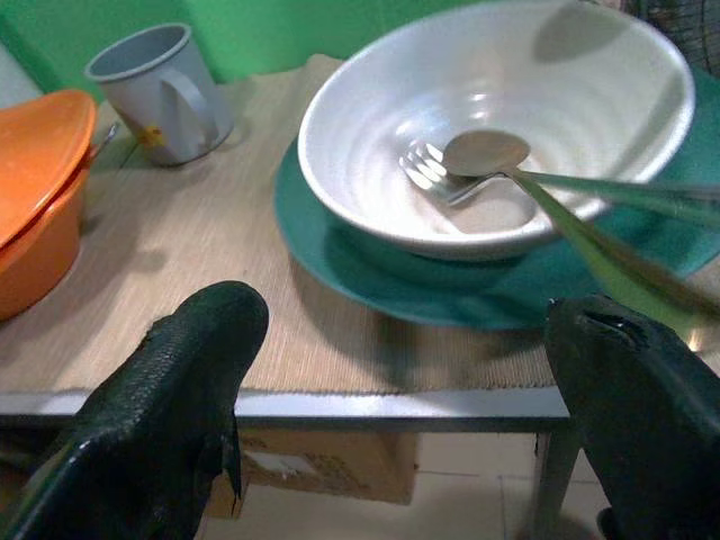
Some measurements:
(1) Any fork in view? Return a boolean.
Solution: True
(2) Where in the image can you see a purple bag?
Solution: Not in view.
